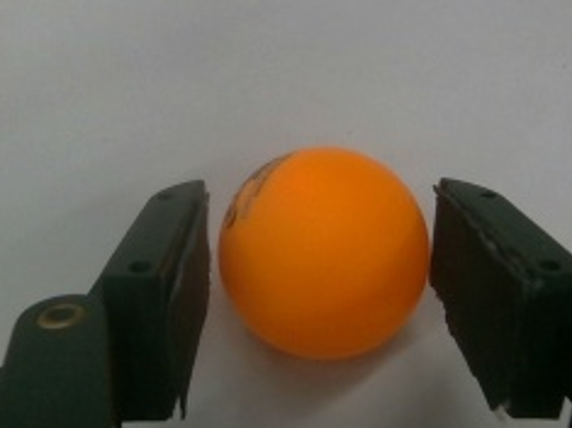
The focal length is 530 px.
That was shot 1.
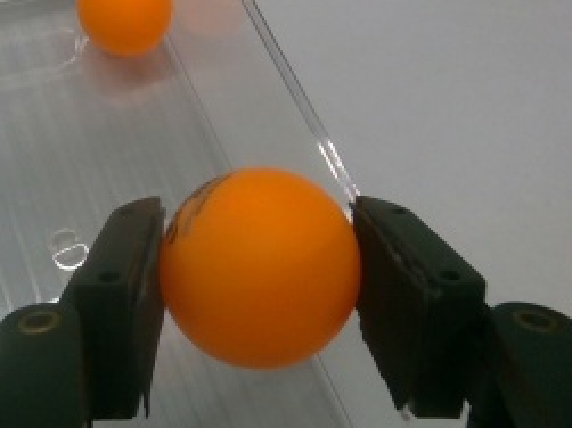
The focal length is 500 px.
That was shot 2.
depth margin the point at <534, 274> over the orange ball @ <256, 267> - 173 mm
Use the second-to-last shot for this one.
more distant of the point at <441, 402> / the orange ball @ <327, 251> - The point at <441, 402>
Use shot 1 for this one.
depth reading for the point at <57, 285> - 116 mm
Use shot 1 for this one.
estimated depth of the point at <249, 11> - 148 mm
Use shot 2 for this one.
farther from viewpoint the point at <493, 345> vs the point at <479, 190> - The point at <479, 190>
